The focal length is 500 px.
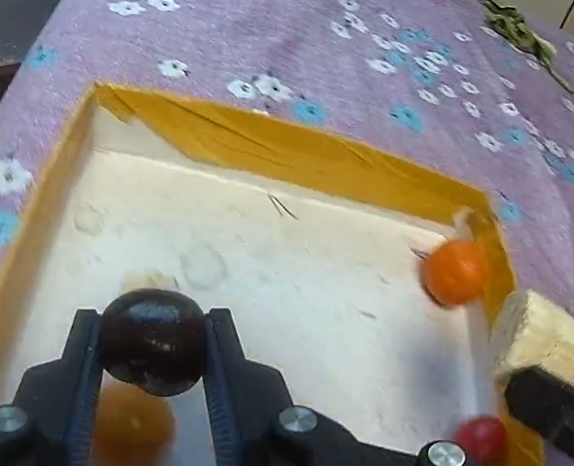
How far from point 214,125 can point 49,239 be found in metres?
0.10

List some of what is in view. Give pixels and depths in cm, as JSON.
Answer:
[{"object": "dark purple round fruit", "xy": [154, 342], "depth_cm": 10.7}, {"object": "white tray", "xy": [239, 132], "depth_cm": 24.1}]

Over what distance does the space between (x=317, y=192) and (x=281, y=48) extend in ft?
0.48

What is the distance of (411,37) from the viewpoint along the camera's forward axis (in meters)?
0.46

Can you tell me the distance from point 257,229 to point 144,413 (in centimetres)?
11.8

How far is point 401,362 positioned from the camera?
235 millimetres

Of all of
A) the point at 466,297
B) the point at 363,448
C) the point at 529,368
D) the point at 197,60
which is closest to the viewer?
the point at 363,448

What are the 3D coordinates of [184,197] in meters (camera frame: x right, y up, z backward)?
(-0.050, 0.017, -0.242)

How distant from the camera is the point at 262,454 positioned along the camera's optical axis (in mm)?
79

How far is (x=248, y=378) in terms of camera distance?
95mm

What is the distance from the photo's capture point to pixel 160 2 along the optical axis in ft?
1.15

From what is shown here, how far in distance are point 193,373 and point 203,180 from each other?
0.503 ft

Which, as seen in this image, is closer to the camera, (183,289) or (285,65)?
(183,289)

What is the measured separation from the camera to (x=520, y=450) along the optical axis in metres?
0.20

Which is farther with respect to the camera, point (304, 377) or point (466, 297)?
point (466, 297)

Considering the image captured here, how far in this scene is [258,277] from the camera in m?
0.23

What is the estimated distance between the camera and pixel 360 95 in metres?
0.36

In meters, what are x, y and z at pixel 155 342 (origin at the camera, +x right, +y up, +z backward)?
(-0.029, -0.025, -0.107)
